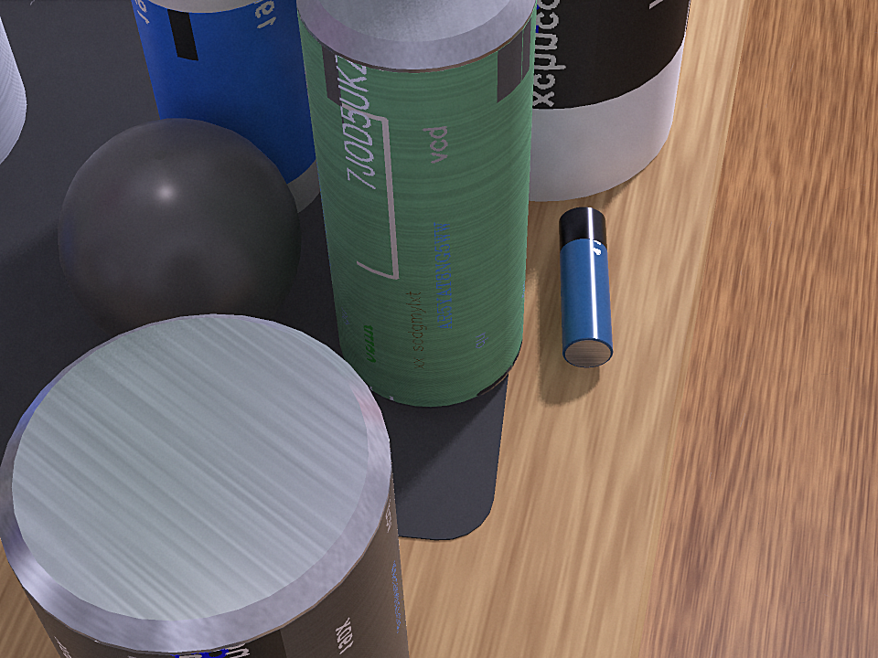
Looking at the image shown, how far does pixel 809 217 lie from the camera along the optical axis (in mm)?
1480

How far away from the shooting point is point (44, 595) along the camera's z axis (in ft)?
0.827

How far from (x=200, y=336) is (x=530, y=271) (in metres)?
0.169

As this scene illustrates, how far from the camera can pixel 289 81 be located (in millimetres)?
408

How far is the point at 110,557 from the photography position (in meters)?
0.253

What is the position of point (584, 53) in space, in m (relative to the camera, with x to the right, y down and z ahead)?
(0.041, -0.078, 0.402)

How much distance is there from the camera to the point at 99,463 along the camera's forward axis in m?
0.265

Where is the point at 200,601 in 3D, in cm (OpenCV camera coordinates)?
(-4.1, 4.7, 24.8)

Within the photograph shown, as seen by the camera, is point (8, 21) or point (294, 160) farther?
point (8, 21)

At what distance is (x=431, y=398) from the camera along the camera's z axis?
1.294 ft

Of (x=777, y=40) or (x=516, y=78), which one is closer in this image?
(x=516, y=78)

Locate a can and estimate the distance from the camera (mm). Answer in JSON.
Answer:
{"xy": [423, 185], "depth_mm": 326}

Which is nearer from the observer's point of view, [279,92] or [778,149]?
[279,92]

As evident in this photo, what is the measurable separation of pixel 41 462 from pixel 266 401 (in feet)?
0.141

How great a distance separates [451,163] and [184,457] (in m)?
0.097

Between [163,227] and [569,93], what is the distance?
125mm

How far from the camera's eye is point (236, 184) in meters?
0.375

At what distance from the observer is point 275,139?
42.0 centimetres
